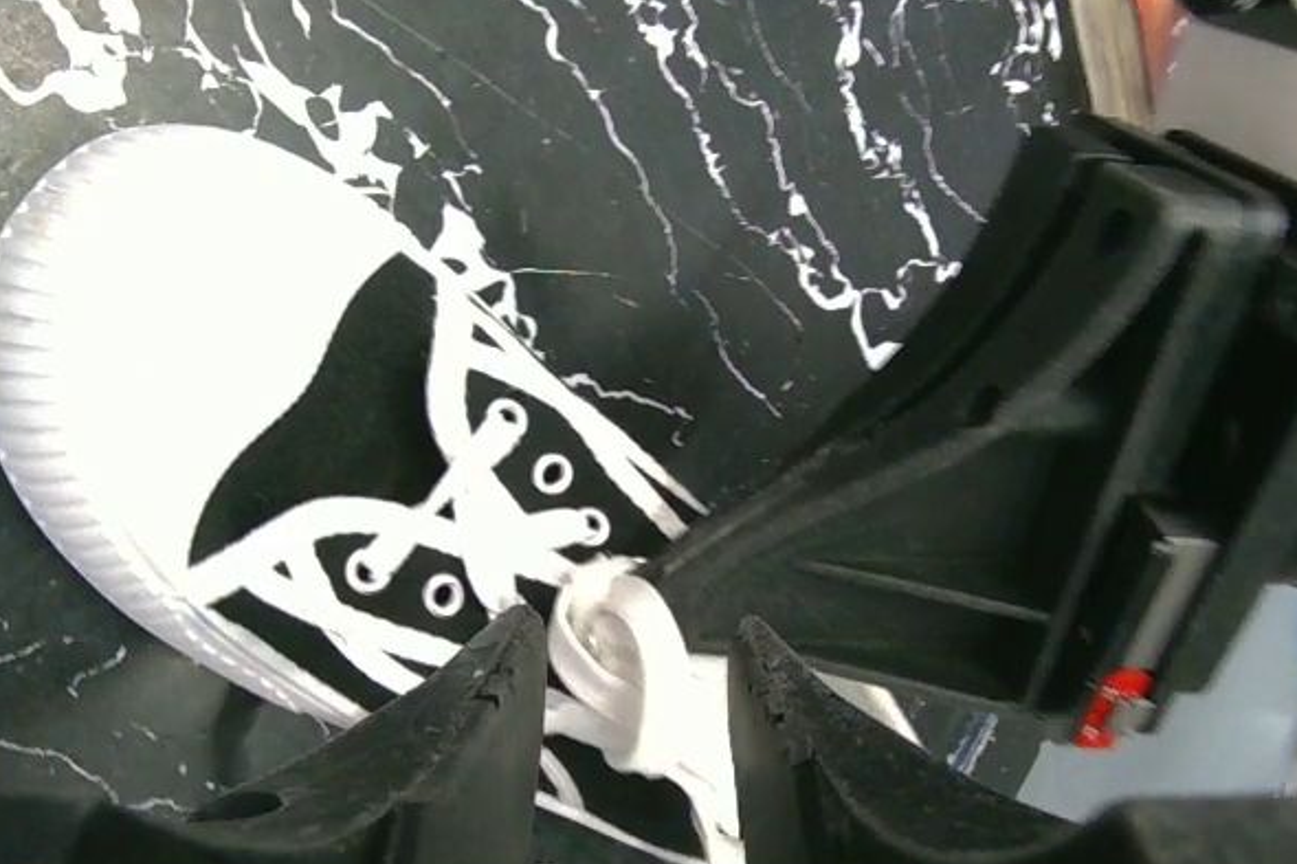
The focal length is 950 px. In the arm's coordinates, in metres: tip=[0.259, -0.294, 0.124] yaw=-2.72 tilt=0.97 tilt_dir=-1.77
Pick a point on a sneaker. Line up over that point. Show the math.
Sneaker: at (317, 473)
Going straight down, the gripper lands at: (465, 570)
Gap right in the picture ≈ -0.024 m
Gap up in the picture ≈ 0.020 m
Picture right, in the arm's axes = (cos(yaw), sin(yaw)) = (cos(-2.72), sin(-2.72)) = (-0.912, -0.409)
Picture up, in the arm's axes = (-sin(yaw), cos(yaw)) = (0.409, -0.912)
Move = gap right × picture right + gap up × picture up = -0.024 × (-0.912, -0.409) + 0.020 × (0.409, -0.912) = (0.030, -0.008) m
Target = tip + move = (0.259, -0.294) + (0.030, -0.008) = (0.289, -0.302) m
Length of the move = √(0.030² + (-0.008)²) = 0.031 m
Lined up already (within 0.02 m)? 0.031 ≥ 0.02, so no
